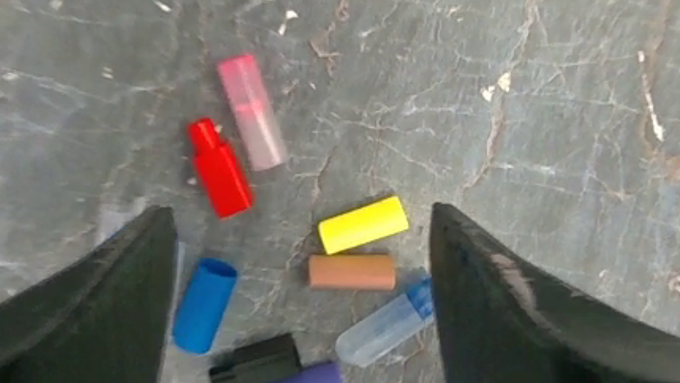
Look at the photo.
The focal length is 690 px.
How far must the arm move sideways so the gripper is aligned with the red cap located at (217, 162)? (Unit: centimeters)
Left by 3 cm.
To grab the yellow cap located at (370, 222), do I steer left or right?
Right.
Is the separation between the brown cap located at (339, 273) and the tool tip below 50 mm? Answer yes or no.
No.
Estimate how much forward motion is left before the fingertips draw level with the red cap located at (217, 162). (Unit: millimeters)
Around 59 mm.
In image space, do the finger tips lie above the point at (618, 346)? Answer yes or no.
Yes.
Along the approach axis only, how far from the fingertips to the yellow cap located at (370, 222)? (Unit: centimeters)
Around 5 cm.
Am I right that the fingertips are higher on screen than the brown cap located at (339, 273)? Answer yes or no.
Yes.
